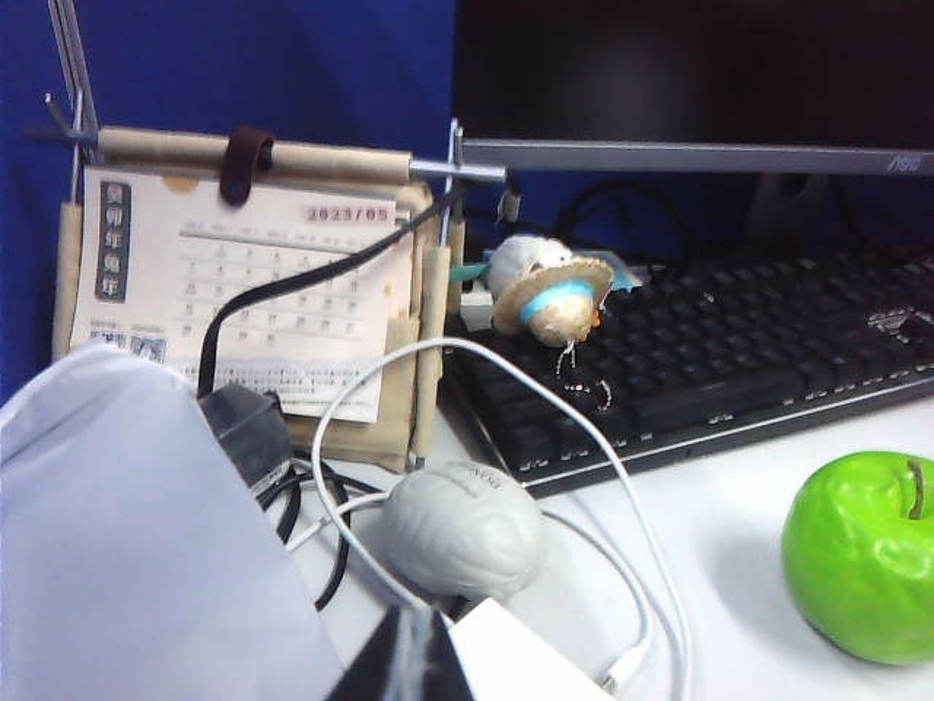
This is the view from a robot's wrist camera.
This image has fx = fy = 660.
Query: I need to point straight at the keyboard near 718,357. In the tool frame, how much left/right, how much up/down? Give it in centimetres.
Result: right: 15.3 cm and down: 12.0 cm
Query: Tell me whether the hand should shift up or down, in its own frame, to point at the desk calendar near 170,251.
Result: down
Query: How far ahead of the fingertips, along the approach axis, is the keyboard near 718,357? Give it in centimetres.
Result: 29.1 cm
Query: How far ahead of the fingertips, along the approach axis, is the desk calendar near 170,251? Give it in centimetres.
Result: 25.5 cm
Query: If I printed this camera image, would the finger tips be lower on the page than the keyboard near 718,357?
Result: yes
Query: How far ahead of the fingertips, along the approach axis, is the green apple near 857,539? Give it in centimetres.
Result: 12.1 cm
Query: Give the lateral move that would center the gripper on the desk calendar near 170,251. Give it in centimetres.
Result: left: 15.1 cm
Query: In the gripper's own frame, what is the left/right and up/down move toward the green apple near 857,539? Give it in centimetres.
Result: right: 15.0 cm and down: 10.3 cm
